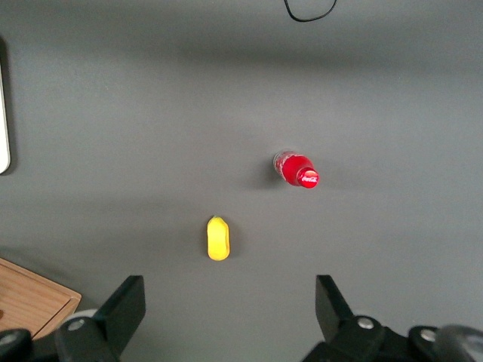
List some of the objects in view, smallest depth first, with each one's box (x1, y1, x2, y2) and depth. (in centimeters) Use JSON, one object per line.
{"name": "red soda bottle", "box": [274, 150, 319, 189], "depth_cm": 46.0}
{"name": "yellow block", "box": [207, 216, 230, 261], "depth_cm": 56.6}

